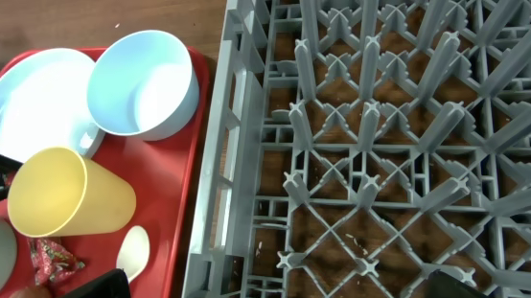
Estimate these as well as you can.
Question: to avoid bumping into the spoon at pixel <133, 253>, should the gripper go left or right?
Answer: right

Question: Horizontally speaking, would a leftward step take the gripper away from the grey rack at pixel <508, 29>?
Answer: yes

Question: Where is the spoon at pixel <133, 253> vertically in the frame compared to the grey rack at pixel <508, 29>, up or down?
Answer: down

